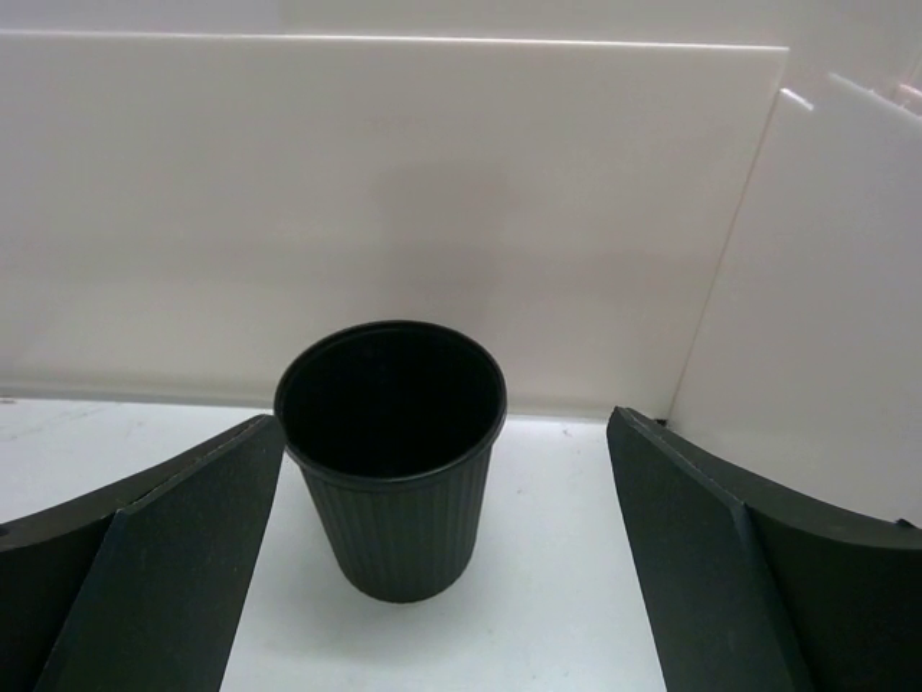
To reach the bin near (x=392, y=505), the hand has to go left.
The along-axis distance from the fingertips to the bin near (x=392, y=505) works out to 0.145 meters.
